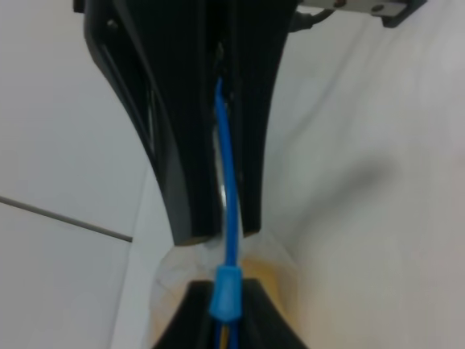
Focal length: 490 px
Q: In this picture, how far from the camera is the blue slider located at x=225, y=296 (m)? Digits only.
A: 0.104
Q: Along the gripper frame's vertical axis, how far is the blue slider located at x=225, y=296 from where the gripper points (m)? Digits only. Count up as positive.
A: 0.016
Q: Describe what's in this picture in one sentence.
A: A black gripper is up close with a thin blue cord or strip running down to a blue cylindrical piece, with a blurry tan and a dark object behind it on a pale grey surface.
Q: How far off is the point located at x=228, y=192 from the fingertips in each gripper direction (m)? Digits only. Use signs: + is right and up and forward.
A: [0.001, 0.032, 0.004]
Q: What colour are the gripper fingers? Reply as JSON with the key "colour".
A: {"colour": "black"}
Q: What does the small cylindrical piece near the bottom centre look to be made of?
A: Probably plastic or rubber
